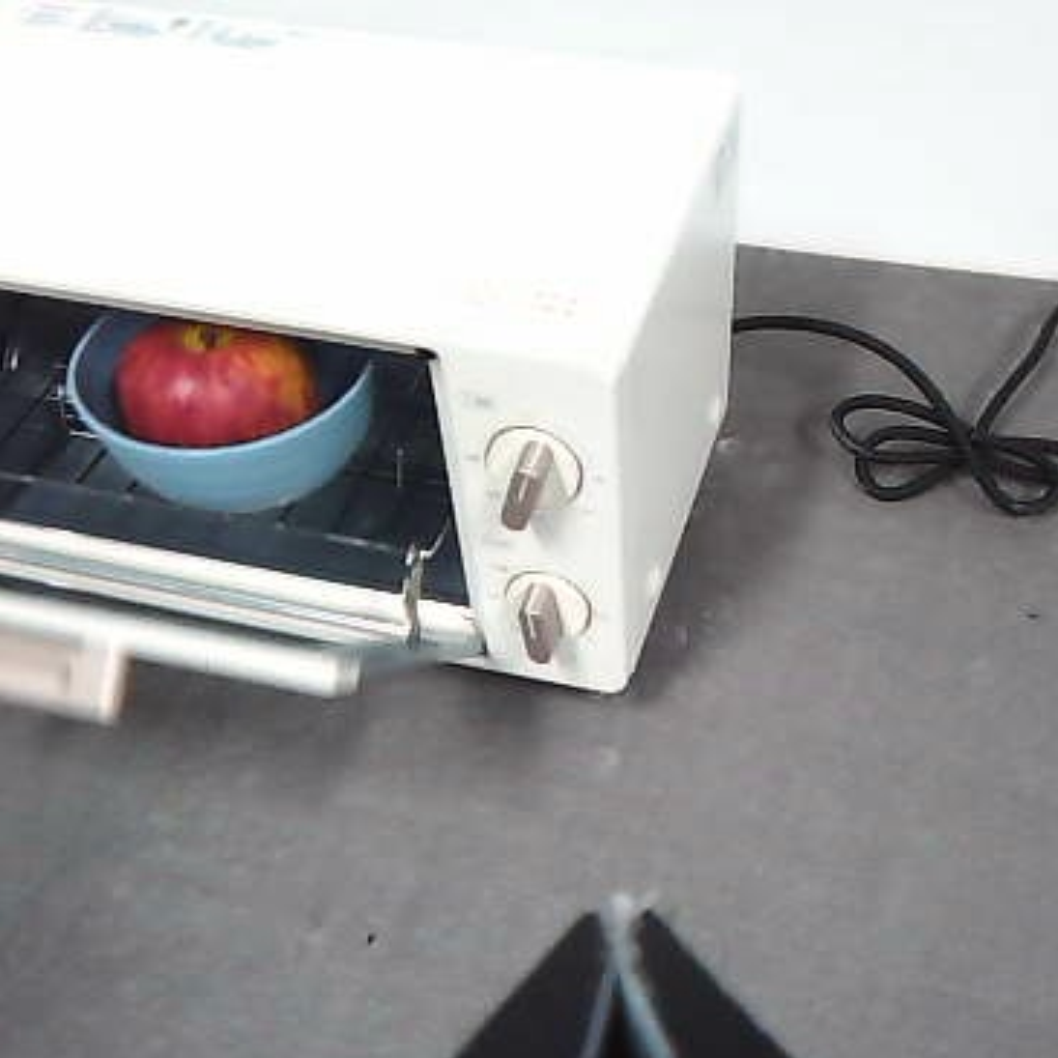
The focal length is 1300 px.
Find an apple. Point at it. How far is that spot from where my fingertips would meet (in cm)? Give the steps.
Where the fingertips would meet: pixel (622, 943), depth ~ 13.4 cm
Apple: pixel (198, 384), depth ~ 50.7 cm
Ahead = object depth - fingertip depth = 50.7 - 13.4 = 37.3 cm
Right of the fingertips ~ -16.4 cm
Down from the fingertips ~ -14.5 cm
Distance = sqrt(ahead**2 + right**2 + down**2) = sqrt(37.3**2 + (-16.4)**2 + (-14.5)**2) = 43.2 cm
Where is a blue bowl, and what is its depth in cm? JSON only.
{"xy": [268, 471], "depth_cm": 51.8}
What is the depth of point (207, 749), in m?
0.587
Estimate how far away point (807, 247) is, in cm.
83.2
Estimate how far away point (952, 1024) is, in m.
0.502
